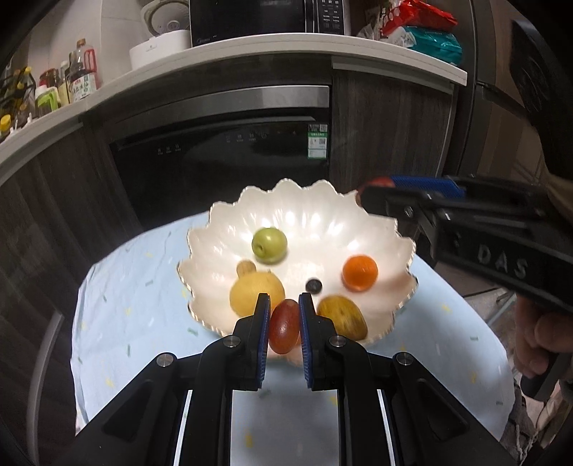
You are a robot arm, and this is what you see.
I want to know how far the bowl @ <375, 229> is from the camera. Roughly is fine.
30 centimetres

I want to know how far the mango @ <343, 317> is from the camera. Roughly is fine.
18 centimetres

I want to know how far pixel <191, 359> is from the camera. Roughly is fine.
7 centimetres

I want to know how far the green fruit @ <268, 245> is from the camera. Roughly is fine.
28 centimetres

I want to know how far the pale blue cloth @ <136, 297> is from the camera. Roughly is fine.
27 centimetres

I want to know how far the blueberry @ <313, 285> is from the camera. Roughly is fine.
26 centimetres

